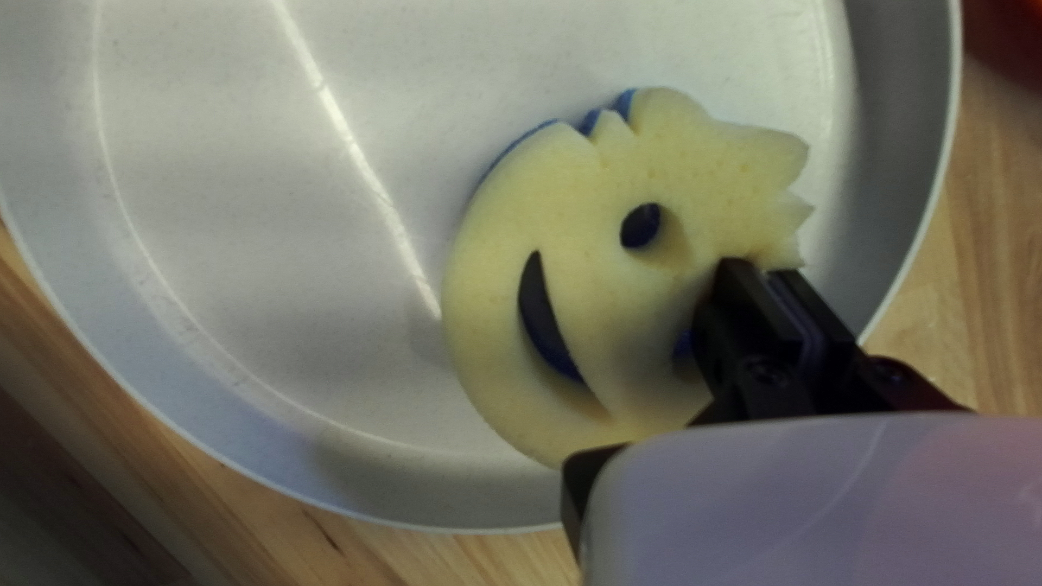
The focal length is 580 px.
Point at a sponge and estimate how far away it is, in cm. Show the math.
Location: (596, 261)
Edges: (499, 434), (712, 118)
Size in pixels = sqrt((712 - 499)^2 + (434 - 118)^2) = 381 px
Actual size: about 10.2 cm
Distance = focal length * actual size / size in pixels = 580 * 10.2 / 381 = 15.5 cm
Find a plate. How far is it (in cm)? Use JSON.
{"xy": [249, 195], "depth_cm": 17.4}
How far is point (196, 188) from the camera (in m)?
0.172
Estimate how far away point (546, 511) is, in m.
0.206
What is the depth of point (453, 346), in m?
0.161
